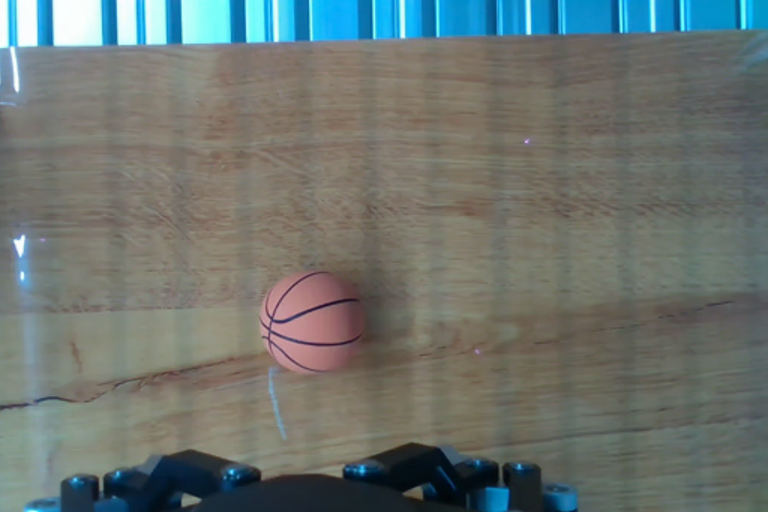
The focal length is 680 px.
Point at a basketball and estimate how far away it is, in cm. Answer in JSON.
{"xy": [312, 322], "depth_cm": 36.6}
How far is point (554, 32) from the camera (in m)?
0.431
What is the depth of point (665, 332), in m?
0.427
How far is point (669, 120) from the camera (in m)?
0.428
